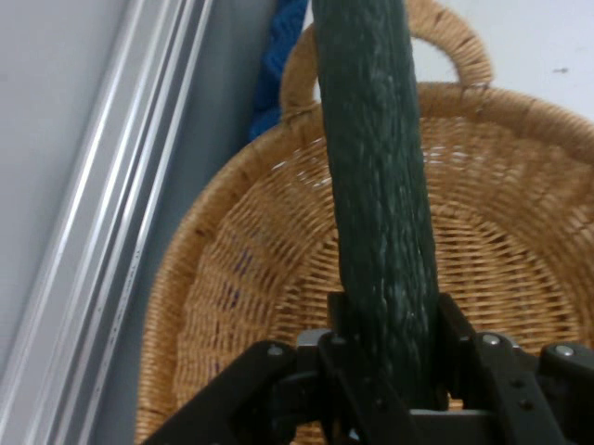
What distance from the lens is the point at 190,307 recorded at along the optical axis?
303mm

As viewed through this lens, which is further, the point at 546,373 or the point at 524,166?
the point at 524,166

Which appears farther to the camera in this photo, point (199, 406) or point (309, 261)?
point (309, 261)

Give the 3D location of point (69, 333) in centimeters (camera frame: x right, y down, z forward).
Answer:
(-15.3, 7.5, 38.0)

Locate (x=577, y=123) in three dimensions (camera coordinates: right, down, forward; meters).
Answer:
(0.140, -0.049, 0.283)

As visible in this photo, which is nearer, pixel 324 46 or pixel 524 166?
pixel 324 46

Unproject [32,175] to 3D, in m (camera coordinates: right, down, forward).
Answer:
(-0.197, -0.034, 0.422)

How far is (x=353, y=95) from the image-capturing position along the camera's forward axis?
0.158m

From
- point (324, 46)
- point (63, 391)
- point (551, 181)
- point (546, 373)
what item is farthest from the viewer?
point (63, 391)

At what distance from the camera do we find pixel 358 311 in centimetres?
15.7

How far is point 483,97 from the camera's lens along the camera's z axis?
297 millimetres

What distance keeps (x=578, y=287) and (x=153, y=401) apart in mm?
227

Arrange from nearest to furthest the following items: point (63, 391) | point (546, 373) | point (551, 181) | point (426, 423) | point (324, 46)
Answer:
point (426, 423) → point (546, 373) → point (324, 46) → point (551, 181) → point (63, 391)

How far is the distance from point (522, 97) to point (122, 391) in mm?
307

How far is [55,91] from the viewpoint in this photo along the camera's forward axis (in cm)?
44.0

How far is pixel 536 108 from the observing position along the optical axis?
0.957 feet

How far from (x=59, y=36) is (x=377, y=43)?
36.6 cm

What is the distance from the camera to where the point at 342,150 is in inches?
6.31

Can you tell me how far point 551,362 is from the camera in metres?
0.137

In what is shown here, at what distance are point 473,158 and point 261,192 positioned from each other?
0.124m

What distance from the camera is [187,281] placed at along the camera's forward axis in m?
0.303

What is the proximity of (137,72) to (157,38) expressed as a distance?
0.103 feet

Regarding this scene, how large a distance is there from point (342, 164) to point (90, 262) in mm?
285
